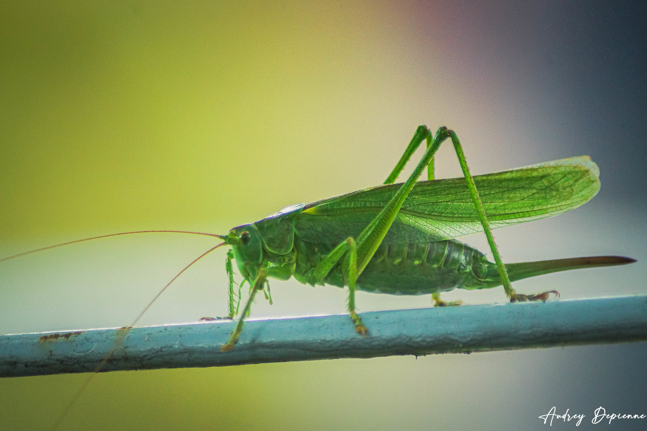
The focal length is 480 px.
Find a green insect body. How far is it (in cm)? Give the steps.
Location: (414, 232)
Opposite edges: (230, 274), (595, 194)
Size in pixels = sqrt((595 - 230)**2 + (274 - 194)**2) = 374 px
Real size ~ 4.6 cm
Distance = focal length * real size / size in pixels = 480 * 4.6 / 374 = 5.9 cm
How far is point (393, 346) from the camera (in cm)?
3.7
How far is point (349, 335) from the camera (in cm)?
3.7
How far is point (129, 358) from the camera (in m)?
0.038
